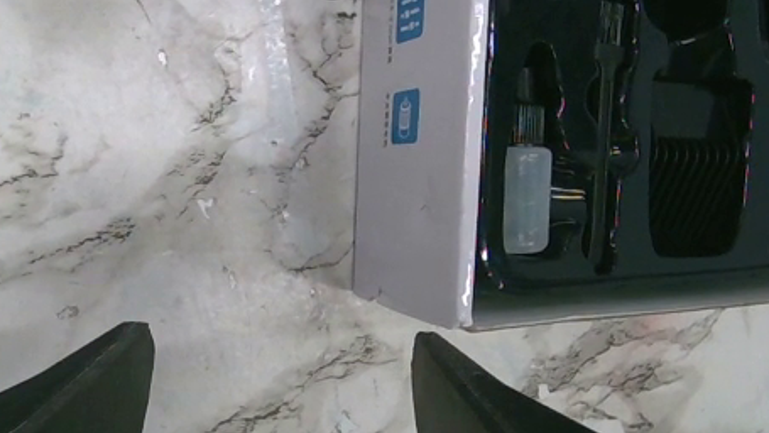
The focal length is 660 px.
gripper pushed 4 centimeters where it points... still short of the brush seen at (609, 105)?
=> yep
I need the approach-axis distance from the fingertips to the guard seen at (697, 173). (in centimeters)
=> Looks like 8.6 centimeters.
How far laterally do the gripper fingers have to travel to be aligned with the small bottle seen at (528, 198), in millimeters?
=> Close to 72 millimeters to the right.
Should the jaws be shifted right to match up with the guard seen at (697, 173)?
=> yep
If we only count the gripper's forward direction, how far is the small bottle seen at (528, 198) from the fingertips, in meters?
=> The small bottle seen at (528, 198): 0.057 meters.
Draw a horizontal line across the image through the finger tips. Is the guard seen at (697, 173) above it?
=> Yep.
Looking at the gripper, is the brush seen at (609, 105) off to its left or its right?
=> My answer: right.
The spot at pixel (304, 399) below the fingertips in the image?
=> Yep.
